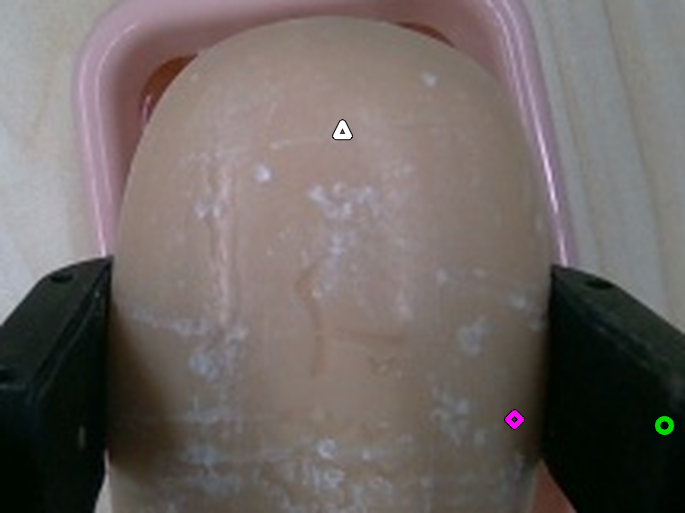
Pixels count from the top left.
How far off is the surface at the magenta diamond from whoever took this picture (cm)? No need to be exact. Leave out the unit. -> 8
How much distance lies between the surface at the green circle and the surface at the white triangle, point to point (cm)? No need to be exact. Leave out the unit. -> 4
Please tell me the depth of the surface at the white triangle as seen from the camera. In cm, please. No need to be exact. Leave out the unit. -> 7
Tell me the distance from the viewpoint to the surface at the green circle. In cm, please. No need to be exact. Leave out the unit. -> 7
